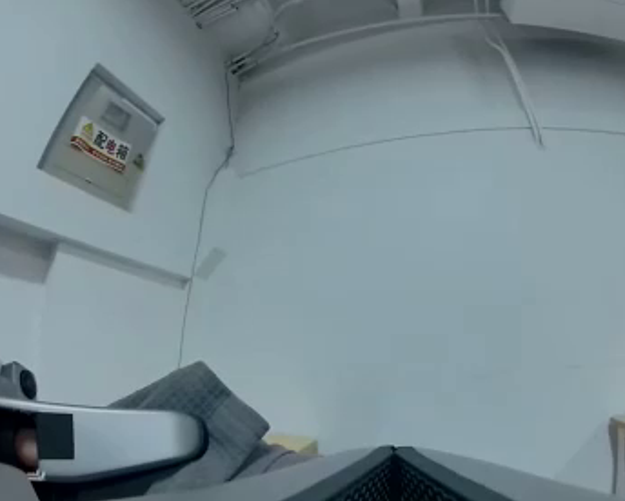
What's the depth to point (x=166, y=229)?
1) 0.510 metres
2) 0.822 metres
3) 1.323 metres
3
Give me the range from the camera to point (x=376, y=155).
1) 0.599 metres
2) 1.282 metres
2
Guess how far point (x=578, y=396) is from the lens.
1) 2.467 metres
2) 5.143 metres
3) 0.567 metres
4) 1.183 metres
3
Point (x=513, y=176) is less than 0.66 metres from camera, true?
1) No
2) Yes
1
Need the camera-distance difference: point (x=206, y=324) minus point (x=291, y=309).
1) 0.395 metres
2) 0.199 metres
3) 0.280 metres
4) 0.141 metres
2
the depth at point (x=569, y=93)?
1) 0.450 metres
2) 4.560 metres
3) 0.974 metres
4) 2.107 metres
3
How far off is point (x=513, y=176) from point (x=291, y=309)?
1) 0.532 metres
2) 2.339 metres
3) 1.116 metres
3
